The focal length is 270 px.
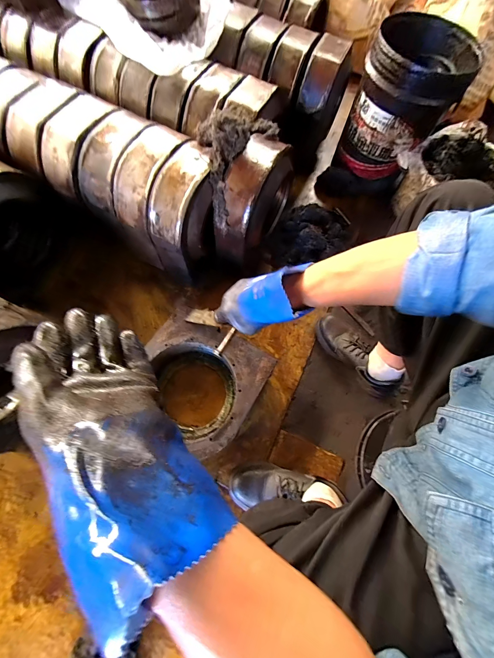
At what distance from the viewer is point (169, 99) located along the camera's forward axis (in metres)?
0.742

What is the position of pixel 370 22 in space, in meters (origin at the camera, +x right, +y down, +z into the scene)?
(0.556, -1.386, 1.210)

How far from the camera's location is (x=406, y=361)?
54.1 centimetres

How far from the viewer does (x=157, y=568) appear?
0.134 meters

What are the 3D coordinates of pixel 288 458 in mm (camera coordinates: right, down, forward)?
(104, 327, 677)

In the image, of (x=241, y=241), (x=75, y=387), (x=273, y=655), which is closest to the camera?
(x=273, y=655)

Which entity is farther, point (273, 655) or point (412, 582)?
point (412, 582)

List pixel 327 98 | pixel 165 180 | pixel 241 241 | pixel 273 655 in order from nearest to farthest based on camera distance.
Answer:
pixel 273 655 → pixel 165 180 → pixel 241 241 → pixel 327 98

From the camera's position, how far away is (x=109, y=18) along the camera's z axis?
2.412 ft

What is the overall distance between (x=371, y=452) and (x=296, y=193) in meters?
0.881

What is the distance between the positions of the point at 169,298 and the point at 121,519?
717mm

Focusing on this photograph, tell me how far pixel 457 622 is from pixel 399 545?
0.395 ft

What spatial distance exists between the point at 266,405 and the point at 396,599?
463 mm

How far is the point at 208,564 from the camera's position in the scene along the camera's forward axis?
0.175 metres

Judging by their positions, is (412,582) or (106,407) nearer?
(106,407)

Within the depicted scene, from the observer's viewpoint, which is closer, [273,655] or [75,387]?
[273,655]

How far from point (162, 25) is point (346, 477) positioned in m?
1.347

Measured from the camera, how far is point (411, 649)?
22.8 cm

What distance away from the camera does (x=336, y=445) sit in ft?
2.294

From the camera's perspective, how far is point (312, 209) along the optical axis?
0.872 m

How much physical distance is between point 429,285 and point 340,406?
1.735 feet

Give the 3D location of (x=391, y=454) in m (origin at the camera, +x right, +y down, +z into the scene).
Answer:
(0.217, 0.189, 0.404)

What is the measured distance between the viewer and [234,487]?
24.49 inches
